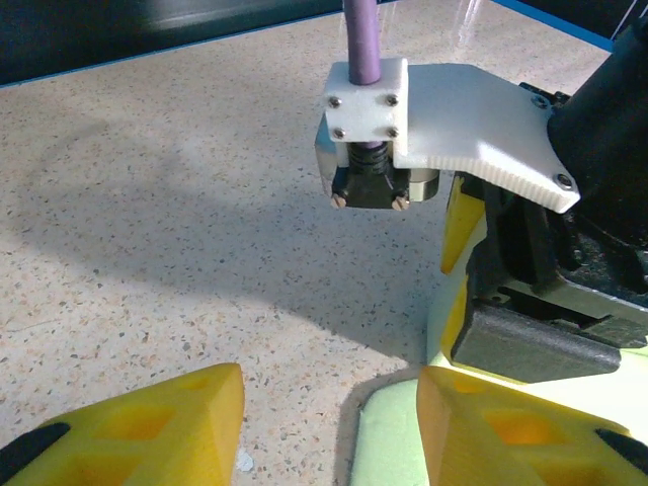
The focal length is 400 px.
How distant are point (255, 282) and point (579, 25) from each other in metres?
0.677

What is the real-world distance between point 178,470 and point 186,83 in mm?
419

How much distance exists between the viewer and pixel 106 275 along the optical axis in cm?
25.2

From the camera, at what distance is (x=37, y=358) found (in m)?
0.215

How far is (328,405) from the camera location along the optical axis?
0.690ft

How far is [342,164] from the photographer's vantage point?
121 mm

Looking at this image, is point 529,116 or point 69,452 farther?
point 529,116

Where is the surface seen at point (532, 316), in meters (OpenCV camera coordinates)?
(0.070, 0.025, 0.132)

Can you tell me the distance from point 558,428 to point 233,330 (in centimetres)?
19.6

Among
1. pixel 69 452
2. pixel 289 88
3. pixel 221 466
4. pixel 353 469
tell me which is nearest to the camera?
pixel 69 452

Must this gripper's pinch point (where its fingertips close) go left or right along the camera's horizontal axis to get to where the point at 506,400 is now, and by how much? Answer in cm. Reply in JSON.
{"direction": "right", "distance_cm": 3.2}

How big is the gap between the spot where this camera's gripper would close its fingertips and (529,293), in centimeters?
6.8

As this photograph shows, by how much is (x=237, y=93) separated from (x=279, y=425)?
32.3 cm

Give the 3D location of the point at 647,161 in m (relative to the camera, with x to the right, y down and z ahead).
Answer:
(0.083, -0.021, 0.101)

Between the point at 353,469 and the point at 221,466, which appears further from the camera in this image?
the point at 353,469

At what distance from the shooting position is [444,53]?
1.633 ft

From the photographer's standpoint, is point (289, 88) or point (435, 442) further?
point (289, 88)

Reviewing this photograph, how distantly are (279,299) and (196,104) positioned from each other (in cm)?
23.6

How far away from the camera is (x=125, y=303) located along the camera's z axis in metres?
0.240

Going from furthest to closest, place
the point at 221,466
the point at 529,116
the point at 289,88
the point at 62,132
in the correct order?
the point at 289,88 > the point at 62,132 > the point at 529,116 > the point at 221,466

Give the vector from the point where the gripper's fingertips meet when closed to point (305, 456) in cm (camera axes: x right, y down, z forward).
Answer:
(-1.1, 7.2, 10.1)

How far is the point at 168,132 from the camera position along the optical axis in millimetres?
352

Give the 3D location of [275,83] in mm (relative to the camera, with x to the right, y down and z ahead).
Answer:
(-51, -169, 419)

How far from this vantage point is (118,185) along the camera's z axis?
30.4 cm

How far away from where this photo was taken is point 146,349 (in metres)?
0.223

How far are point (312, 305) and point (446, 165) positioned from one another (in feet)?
0.512

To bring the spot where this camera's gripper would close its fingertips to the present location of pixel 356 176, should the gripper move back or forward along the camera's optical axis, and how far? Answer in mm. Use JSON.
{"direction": "forward", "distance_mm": 28}
